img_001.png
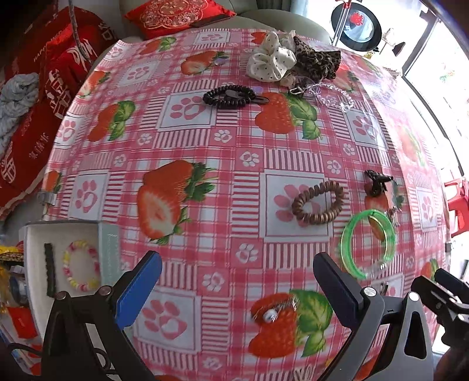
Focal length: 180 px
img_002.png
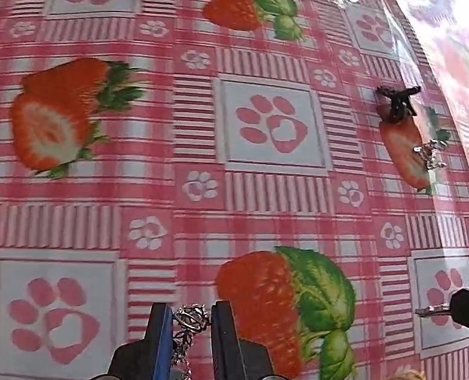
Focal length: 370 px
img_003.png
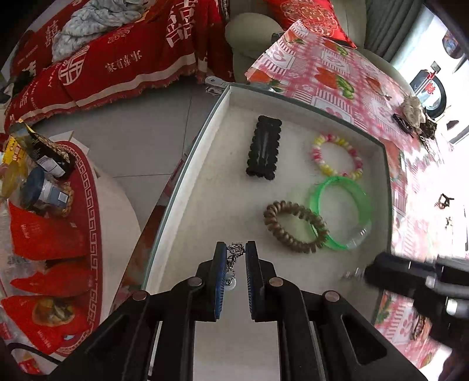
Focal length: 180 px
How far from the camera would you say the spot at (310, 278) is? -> About 0.148 meters.
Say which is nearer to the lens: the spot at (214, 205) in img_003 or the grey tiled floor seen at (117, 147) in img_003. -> The spot at (214, 205) in img_003.
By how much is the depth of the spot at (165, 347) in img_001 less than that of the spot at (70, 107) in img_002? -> 0.079 meters.
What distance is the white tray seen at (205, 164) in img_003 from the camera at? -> About 0.175 meters.
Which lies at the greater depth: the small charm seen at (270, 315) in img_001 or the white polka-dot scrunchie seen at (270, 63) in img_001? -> The white polka-dot scrunchie.
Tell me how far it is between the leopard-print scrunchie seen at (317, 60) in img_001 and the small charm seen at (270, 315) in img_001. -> About 0.340 meters.
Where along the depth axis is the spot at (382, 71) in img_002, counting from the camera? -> About 0.297 meters.
